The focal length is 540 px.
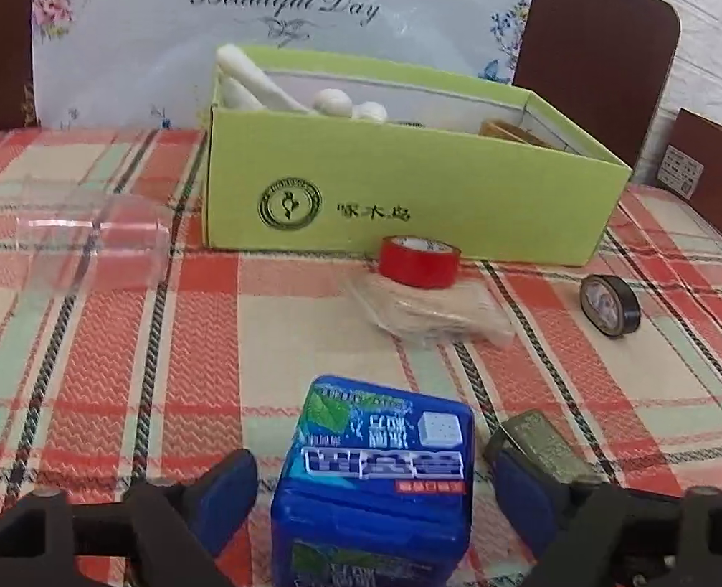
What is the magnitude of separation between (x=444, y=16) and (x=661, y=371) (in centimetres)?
37.3

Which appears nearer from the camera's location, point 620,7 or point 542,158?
point 542,158

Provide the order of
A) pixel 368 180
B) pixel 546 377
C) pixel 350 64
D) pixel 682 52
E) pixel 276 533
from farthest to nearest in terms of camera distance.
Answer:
pixel 682 52, pixel 350 64, pixel 368 180, pixel 546 377, pixel 276 533

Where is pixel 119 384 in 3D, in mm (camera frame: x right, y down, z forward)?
(-105, 38, 213)

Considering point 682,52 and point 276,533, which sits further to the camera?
point 682,52

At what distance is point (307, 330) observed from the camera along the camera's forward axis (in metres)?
0.264

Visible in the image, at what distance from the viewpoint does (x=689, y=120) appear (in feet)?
1.827

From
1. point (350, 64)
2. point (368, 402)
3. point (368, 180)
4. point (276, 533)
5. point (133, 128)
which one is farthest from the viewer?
point (133, 128)

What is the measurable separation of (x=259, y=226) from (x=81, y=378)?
133 mm

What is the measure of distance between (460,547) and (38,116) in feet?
1.714

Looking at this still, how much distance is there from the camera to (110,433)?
19.1cm

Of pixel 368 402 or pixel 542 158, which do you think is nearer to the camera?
pixel 368 402

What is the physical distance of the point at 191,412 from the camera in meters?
0.209

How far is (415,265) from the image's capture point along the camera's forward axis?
0.291 m

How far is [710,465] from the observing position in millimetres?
230

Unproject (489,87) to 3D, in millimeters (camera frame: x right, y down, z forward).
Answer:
(111, -181, 434)

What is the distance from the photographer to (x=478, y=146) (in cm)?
29.5

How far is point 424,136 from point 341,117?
47mm

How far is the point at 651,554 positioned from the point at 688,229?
529 millimetres

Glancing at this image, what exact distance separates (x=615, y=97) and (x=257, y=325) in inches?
19.87

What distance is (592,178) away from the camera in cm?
32.5

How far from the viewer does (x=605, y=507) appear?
0.084 meters

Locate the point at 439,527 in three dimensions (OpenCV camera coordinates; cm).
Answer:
(1.9, 5.7, 12.1)
